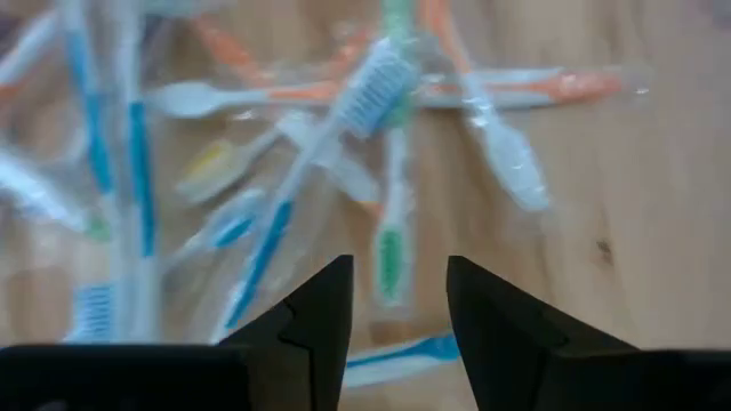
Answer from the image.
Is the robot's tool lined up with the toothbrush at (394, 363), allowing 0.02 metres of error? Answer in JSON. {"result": false}
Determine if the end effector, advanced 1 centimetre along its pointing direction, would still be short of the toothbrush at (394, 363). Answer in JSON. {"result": true}
